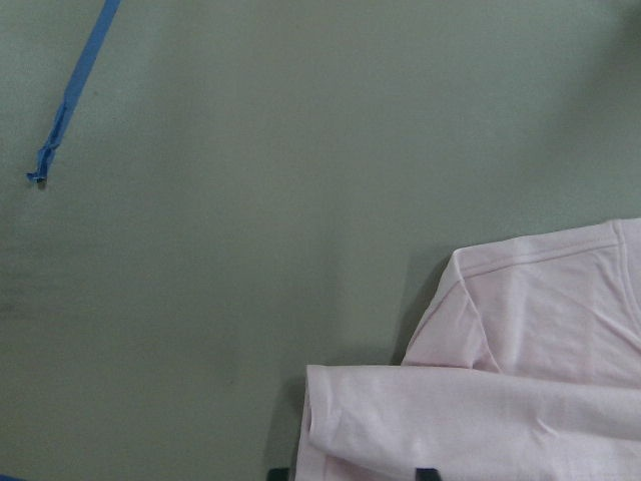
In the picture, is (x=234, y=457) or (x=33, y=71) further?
(x=33, y=71)

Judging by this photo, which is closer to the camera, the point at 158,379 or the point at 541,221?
the point at 158,379

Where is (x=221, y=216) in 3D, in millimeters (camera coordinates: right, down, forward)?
(-55, -15, 258)

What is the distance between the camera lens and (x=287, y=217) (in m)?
0.260

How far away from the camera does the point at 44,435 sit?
0.221 meters

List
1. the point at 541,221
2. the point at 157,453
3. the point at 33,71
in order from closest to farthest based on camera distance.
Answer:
the point at 157,453 → the point at 541,221 → the point at 33,71

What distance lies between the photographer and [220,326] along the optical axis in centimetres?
23.9

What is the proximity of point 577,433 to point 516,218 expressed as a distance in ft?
0.374

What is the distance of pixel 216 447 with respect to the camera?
221 mm

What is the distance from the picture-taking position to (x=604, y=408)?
231mm

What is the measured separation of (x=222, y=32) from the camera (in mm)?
297

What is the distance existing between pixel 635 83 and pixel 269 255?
256mm

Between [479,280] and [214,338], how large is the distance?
0.466 feet

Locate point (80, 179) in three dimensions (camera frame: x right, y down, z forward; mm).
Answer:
(-136, -36, 263)

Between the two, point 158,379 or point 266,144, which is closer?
point 158,379

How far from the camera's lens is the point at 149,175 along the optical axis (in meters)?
0.265

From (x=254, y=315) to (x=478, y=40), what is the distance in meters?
0.225

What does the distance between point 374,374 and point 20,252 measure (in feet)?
0.646

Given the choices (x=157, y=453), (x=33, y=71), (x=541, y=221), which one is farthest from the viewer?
(x=33, y=71)

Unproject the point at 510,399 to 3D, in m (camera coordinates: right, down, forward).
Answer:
(0.094, 0.077, 0.230)

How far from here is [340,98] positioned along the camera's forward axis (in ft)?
0.935

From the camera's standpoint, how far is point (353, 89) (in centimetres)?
28.7

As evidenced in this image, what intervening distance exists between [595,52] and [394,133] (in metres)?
0.149
